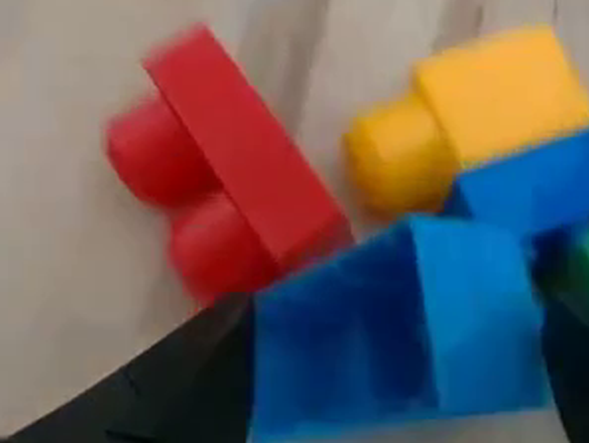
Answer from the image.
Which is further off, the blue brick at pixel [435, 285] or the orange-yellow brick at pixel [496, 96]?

the orange-yellow brick

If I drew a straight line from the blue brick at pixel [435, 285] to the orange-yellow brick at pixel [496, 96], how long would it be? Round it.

3 inches

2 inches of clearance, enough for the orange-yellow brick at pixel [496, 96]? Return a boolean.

true

